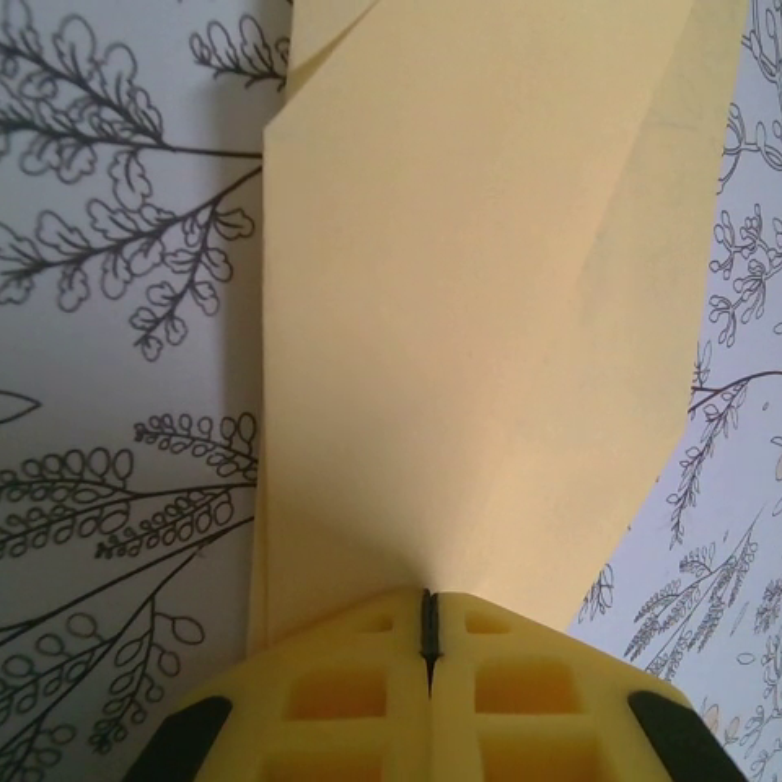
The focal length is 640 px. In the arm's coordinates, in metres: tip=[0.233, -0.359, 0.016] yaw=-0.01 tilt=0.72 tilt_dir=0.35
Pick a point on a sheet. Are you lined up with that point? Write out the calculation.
Sheet: pixel (476, 326)
Going straight down, the gripper lands at: (417, 617)
Error right in the picture ≈ 0.009 m
Error up in the picture ≈ 0.043 m
Picture right, in the arm's axes = (cos(yaw), sin(yaw)) = (cos(-0.01), sin(-0.01)) = (1.000, -0.010)
Picture up, in the arm's axes = (-sin(yaw), cos(yaw)) = (0.010, 1.000)
Move = error right * picture right + error up * picture up = 0.009 * (1.000, -0.010) + 0.043 * (0.010, 1.000) = (0.009, 0.043) m
Goal = tip + move = (0.233, -0.359) + (0.009, 0.043) = (0.242, -0.316) m
Length of the move = sqrt(0.009^2 + 0.043^2) = 0.044 m
Lined up (within 0.02 m)? 0.044 >= 0.02, so no
